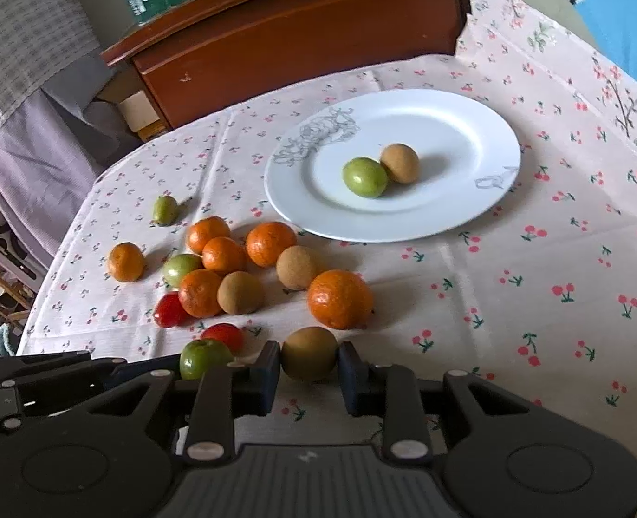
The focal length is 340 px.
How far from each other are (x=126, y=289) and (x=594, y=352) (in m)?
0.342

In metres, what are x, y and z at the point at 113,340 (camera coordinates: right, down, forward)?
(-0.162, 0.064, 0.235)

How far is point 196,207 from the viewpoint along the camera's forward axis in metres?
0.315

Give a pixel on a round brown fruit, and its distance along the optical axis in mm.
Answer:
(310, 352), 136 mm

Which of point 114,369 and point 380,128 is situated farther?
point 380,128

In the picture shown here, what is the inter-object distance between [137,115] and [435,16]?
54.4 cm

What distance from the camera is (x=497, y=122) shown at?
0.810ft

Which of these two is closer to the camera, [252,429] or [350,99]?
[252,429]

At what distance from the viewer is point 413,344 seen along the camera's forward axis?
0.558 feet

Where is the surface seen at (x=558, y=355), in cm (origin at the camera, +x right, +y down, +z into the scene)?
(12.1, 4.7, 13.8)

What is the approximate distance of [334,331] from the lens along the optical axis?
18.9cm

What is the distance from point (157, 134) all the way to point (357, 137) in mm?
497

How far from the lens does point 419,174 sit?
0.247 m

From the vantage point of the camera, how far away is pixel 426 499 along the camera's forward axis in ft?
0.141

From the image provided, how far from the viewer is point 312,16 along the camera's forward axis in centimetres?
34.8

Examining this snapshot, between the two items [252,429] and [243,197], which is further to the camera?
[243,197]

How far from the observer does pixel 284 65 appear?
40.1 cm

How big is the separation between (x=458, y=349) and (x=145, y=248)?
0.917 ft
